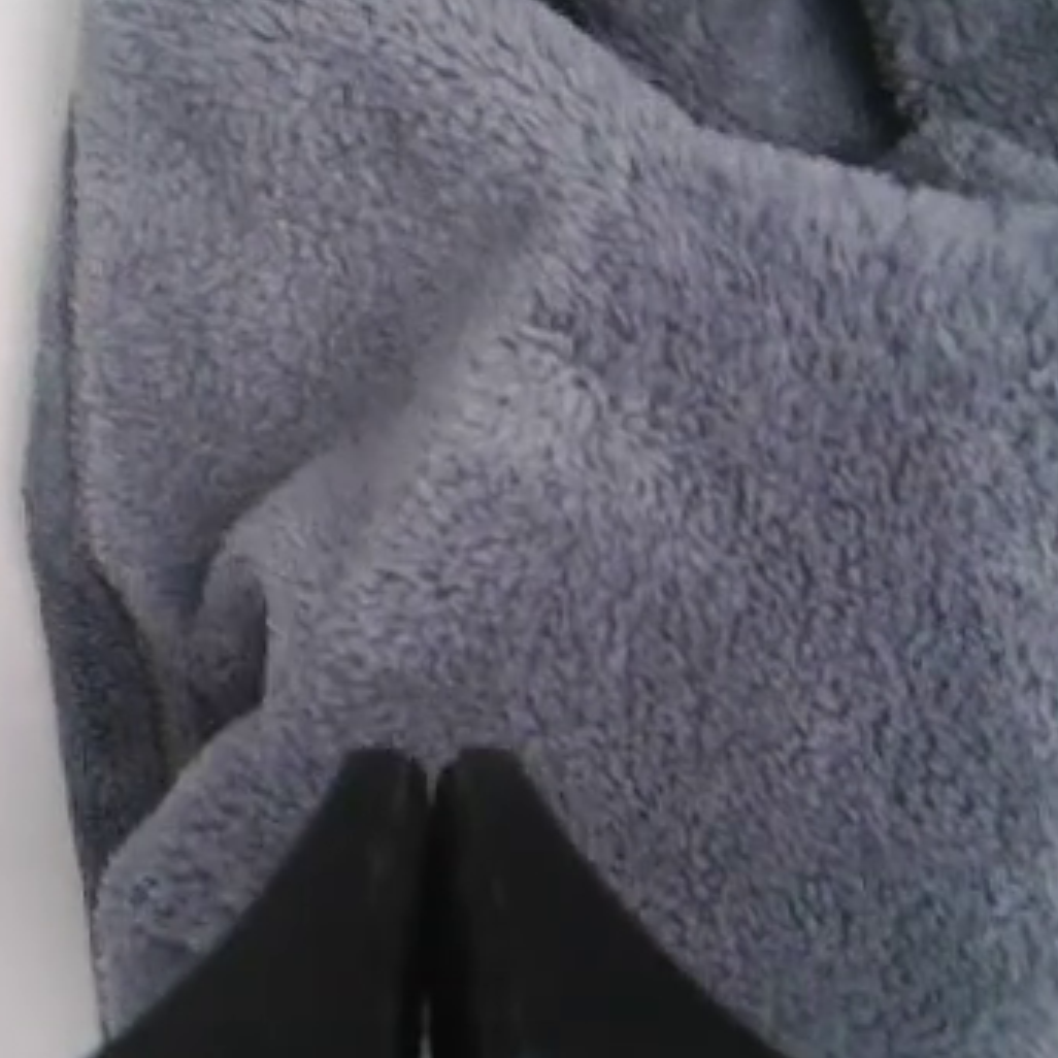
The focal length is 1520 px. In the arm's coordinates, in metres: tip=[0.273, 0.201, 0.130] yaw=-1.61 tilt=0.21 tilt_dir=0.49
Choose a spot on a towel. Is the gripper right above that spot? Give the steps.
Towel: at (731, 326)
Where the gripper would land: (466, 725)
Offset right in the picture: about 0.028 m
Offset up in the picture: about 0.047 m
Picture right, in the arm's axes = (cos(yaw), sin(yaw)) = (cos(-1.61), sin(-1.61)) = (-0.039, -0.999)
Picture up, in the arm's axes = (-sin(yaw), cos(yaw)) = (0.999, -0.039)
Move = offset right * picture right + offset up * picture up = 0.028 * (-0.039, -0.999) + 0.047 * (0.999, -0.039) = (0.046, -0.030) m
Target = tip + move = (0.273, 0.201) + (0.046, -0.030) = (0.319, 0.171) m
Length of the move = sqrt(0.046^2 + (-0.030)^2) = 0.055 m
Lined up (within 0.02 m)? 0.055 >= 0.02, so no
